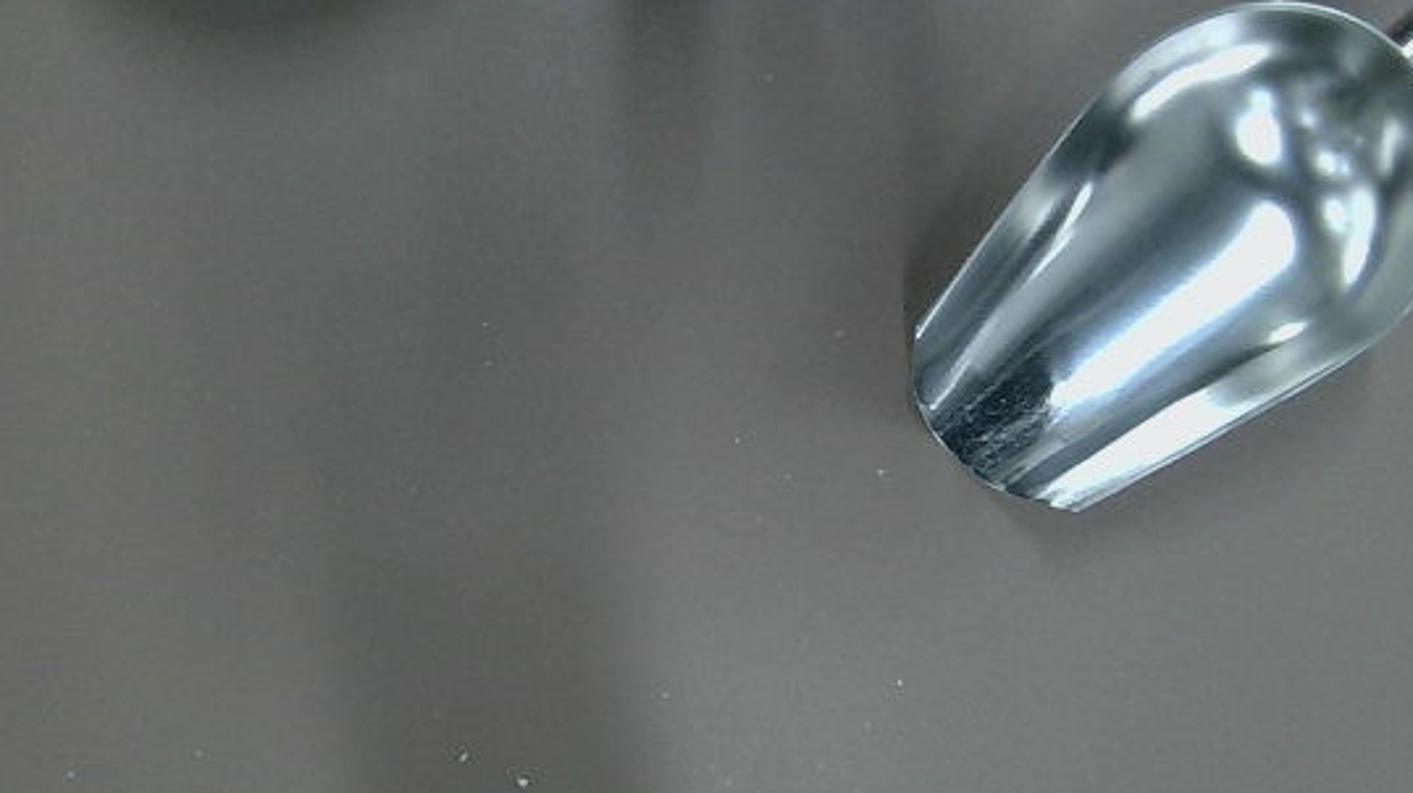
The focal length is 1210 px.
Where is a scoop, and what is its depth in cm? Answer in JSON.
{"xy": [1193, 250], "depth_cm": 32.6}
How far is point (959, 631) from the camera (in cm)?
35.9
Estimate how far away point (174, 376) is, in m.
0.37
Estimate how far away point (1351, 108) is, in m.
0.32
